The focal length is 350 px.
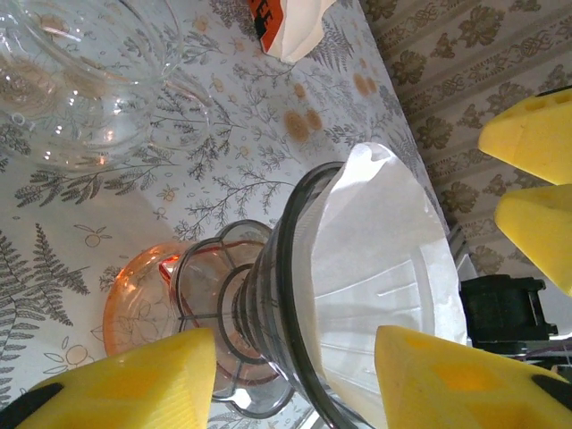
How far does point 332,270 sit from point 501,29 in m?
0.635

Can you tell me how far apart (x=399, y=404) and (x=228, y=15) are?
1.308ft

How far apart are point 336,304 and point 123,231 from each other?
15.1 centimetres

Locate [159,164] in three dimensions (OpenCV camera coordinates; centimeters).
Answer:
(-9.9, -3.9, 26.5)

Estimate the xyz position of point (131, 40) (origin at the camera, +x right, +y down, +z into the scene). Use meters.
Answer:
(-0.126, -0.139, 0.276)

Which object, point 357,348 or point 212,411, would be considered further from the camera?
point 212,411

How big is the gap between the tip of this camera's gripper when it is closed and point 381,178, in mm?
77

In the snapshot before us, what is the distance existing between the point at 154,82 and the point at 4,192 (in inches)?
5.46

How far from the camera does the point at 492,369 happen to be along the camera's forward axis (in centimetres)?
6.7

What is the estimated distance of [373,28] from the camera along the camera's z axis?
71.3 cm

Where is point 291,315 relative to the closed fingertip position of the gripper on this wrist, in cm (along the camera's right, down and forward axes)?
(-0.1, -0.7, 0.3)

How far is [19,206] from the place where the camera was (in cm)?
19.5

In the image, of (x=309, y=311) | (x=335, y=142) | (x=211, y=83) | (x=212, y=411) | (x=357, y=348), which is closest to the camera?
(x=309, y=311)

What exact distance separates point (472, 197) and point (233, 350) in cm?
66.4

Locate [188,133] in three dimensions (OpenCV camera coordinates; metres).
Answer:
(-0.085, -0.068, 0.291)

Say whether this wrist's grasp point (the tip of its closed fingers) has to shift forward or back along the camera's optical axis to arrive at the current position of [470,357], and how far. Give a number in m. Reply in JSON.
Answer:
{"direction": "back", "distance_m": 0.023}

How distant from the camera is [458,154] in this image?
0.681m

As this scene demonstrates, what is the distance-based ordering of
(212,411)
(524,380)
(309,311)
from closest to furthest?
(524,380) < (309,311) < (212,411)

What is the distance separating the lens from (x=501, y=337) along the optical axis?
0.376 meters

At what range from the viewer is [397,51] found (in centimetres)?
69.7

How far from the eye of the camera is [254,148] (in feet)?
1.127

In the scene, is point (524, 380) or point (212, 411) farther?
point (212, 411)

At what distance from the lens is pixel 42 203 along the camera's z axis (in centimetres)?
20.3

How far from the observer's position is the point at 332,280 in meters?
0.172

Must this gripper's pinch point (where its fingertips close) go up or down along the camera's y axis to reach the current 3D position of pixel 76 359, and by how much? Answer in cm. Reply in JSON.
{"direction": "down", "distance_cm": 4.7}

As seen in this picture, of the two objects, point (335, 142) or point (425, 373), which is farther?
point (335, 142)

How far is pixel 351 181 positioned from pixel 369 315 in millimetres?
76
